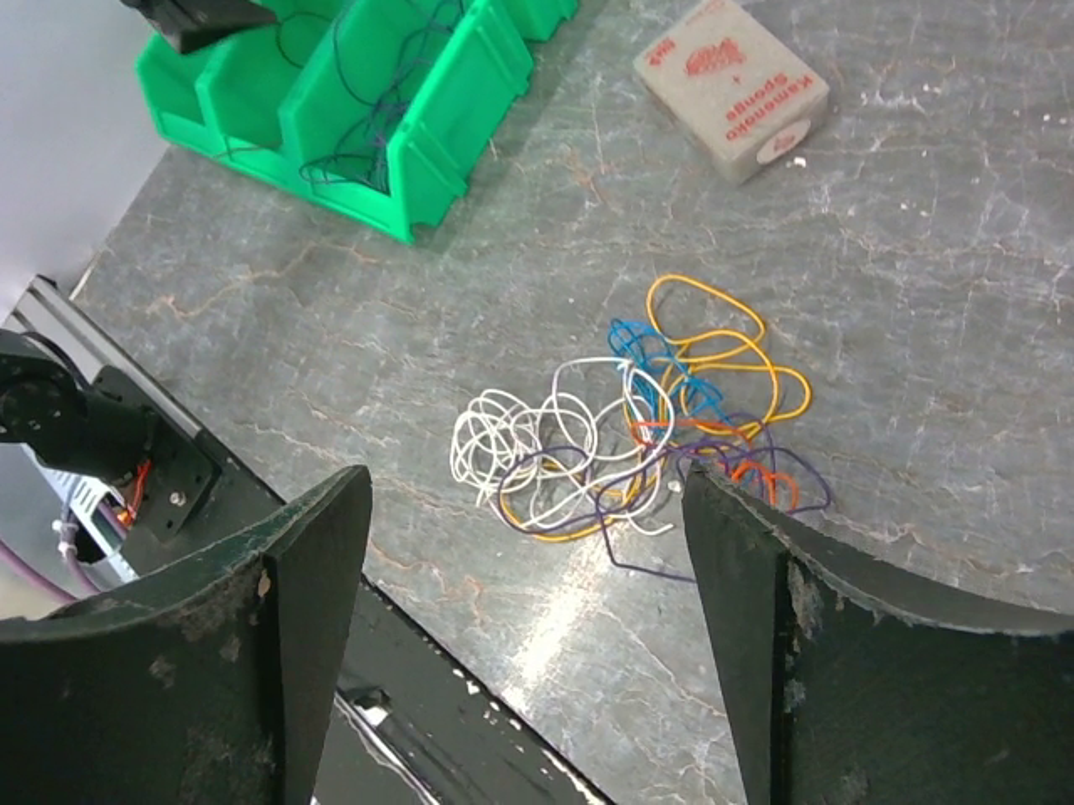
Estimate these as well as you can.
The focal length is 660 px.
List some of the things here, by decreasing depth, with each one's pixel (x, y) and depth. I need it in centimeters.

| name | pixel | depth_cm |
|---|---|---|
| green plastic bin | [380, 114] | 50.5 |
| dark cable | [358, 155] | 50.2 |
| white cord | [556, 453] | 38.8 |
| blue cord | [640, 342] | 38.7 |
| white cardboard box | [745, 96] | 37.5 |
| yellow cord | [749, 356] | 35.8 |

